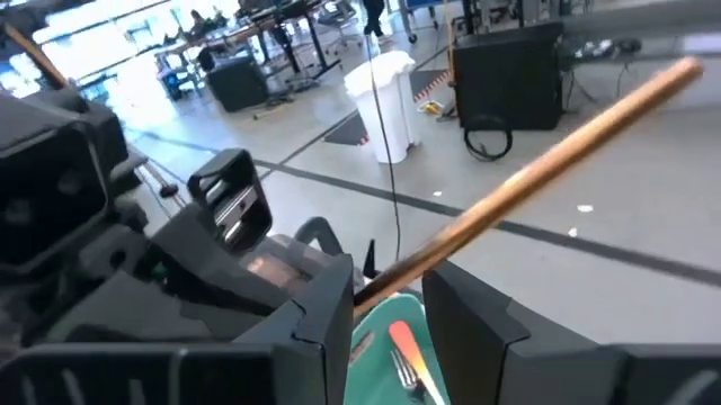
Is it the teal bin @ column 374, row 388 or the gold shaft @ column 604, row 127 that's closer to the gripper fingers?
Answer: the gold shaft
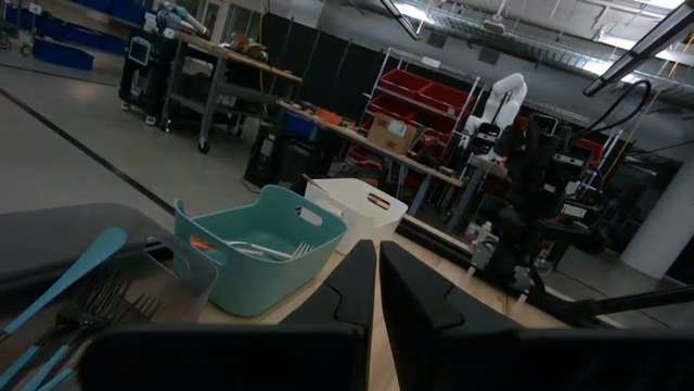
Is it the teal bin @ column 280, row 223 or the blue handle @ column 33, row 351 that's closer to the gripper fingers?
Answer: the blue handle
